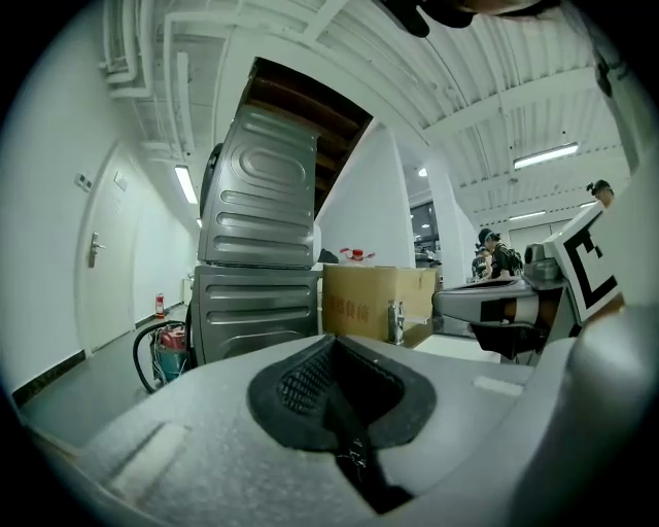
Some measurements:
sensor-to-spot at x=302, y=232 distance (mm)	677
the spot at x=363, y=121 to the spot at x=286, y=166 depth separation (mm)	656
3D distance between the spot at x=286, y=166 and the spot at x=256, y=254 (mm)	440
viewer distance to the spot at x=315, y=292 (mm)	691
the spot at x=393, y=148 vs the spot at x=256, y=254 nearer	spot at x=256, y=254
